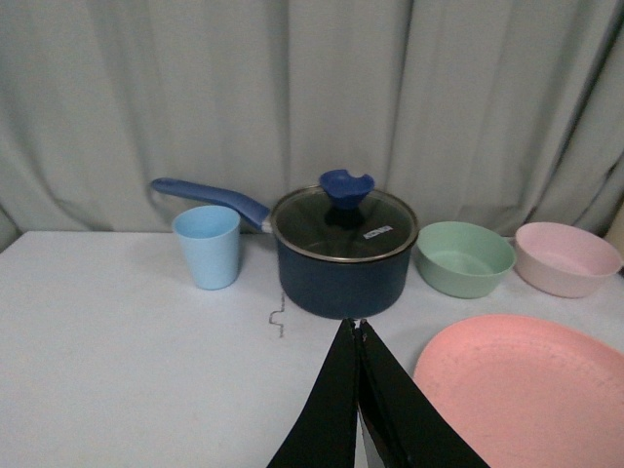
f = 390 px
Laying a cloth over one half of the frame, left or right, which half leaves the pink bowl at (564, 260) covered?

right

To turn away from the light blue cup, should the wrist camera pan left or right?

right

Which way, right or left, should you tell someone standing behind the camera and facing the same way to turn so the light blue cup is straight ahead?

left

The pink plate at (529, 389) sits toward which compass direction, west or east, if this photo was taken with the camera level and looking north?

east

